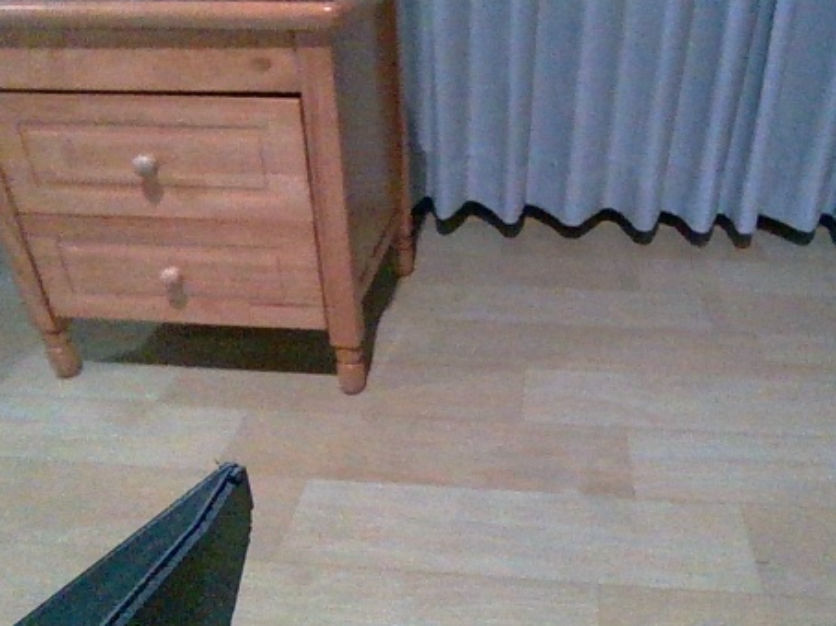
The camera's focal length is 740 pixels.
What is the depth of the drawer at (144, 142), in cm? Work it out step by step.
True size ≈ 13.6 cm
Edges: (143, 214), (145, 96)
Size in the image = √((145 - 143)² + (214 - 96)²) = 118 px
Distance = focal length × true size / size in the image = 740 × 13.6 / 118 = 85.3 cm
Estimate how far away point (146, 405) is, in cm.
98.6
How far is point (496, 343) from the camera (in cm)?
112.9
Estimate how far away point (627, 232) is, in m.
1.44
